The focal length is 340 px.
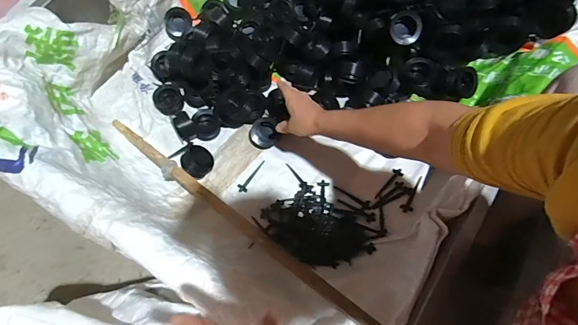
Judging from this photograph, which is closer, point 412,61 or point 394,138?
point 394,138

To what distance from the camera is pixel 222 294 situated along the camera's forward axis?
0.44 metres

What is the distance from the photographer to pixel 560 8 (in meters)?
0.58

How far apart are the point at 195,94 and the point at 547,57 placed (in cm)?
65.1

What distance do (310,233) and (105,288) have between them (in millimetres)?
426

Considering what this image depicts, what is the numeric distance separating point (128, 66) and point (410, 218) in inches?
25.99

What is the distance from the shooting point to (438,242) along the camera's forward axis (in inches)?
20.25

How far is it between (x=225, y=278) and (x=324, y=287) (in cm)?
14.1

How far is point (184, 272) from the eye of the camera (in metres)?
0.45

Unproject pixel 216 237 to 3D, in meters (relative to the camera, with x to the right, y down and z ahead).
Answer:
(-0.125, 0.130, 0.583)

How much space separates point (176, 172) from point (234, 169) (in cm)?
11.9

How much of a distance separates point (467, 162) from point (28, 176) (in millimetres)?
576

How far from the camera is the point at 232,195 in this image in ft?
2.16

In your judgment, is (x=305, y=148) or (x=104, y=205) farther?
(x=305, y=148)

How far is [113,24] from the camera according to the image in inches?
27.18

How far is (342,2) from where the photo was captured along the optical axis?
0.66 meters

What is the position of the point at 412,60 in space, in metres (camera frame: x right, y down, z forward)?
(0.240, -0.198, 0.655)

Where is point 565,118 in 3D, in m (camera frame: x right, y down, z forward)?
(0.203, -0.032, 0.247)

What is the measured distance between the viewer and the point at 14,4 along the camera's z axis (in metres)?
0.65

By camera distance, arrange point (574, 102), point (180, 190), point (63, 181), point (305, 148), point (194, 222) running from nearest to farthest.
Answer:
1. point (574, 102)
2. point (63, 181)
3. point (194, 222)
4. point (180, 190)
5. point (305, 148)

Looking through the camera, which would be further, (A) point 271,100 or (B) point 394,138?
(A) point 271,100

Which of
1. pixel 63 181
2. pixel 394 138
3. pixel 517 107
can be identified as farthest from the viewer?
pixel 63 181

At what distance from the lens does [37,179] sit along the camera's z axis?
48.6 cm
